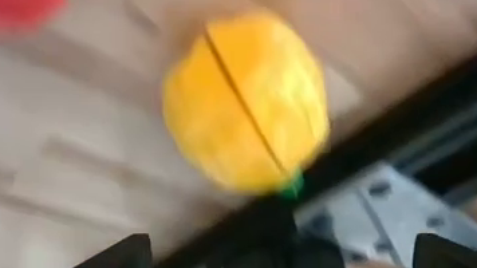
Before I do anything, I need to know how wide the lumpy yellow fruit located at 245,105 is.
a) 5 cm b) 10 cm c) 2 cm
a
